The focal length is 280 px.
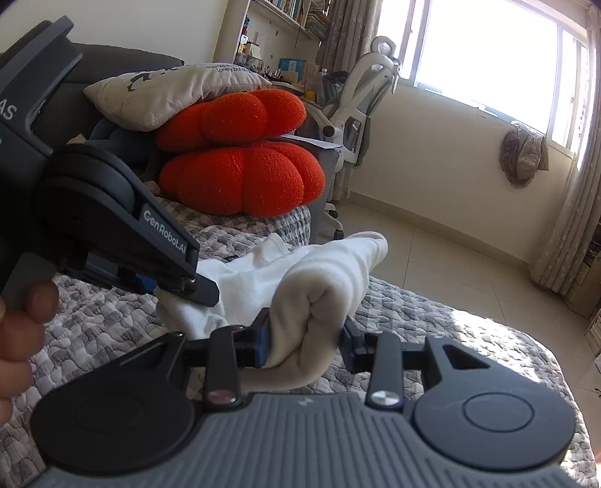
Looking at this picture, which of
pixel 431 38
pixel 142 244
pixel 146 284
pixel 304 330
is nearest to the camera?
pixel 142 244

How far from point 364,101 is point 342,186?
83.9 centimetres

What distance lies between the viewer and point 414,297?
0.391 meters

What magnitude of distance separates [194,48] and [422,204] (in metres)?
1.886

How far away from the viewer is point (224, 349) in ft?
0.260

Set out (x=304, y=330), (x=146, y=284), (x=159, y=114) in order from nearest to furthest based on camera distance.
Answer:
(x=304, y=330), (x=146, y=284), (x=159, y=114)

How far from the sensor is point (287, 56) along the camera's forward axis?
68.67 inches

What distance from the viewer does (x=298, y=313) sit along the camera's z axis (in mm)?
117

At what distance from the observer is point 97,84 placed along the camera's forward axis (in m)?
0.489

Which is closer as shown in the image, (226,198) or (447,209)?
(226,198)

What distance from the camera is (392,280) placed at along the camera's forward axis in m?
1.270

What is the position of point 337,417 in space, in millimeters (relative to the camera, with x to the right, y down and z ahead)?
(7, 35, 50)

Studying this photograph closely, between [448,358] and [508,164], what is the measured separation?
7.332 feet

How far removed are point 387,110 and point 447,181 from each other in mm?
723

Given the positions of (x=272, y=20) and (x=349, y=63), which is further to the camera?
(x=349, y=63)

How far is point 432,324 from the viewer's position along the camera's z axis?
0.324 m

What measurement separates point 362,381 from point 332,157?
0.705 m

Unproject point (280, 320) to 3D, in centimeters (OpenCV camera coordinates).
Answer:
(-1.0, 3.0, 11.8)

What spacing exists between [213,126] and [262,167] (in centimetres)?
13.0

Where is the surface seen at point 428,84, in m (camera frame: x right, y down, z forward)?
(0.972, -1.283, 1.745)

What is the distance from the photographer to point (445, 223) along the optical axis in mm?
2004

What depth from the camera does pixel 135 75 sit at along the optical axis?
52.0 cm

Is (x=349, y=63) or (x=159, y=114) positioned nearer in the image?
(x=159, y=114)
